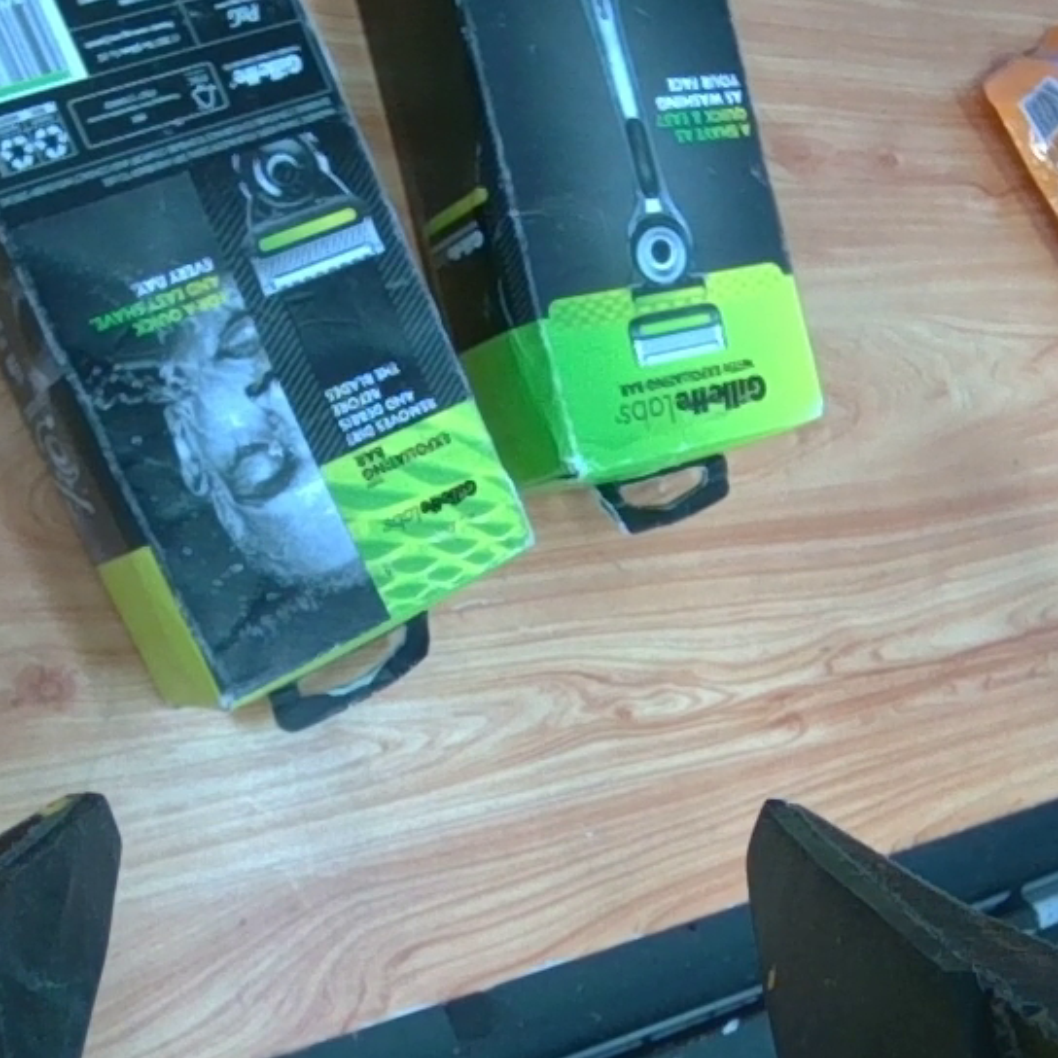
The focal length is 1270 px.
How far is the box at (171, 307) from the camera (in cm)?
31.8
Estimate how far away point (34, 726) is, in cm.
33.3
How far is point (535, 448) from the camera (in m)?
0.360
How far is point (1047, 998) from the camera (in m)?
0.087
